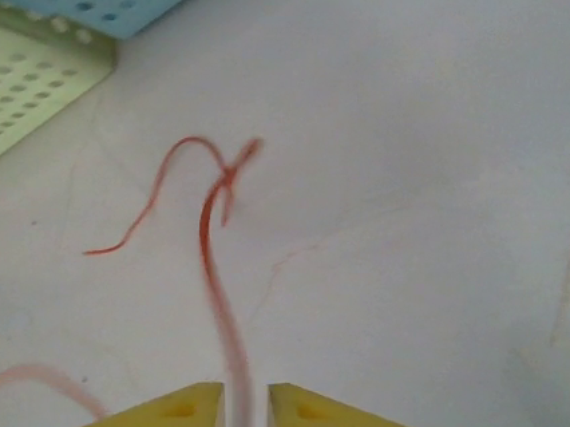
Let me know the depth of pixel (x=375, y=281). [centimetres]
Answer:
19 cm.
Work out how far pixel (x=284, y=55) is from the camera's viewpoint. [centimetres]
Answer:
23 cm.
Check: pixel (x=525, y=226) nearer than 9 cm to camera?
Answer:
No.
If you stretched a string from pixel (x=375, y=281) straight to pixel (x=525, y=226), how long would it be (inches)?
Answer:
2 in.
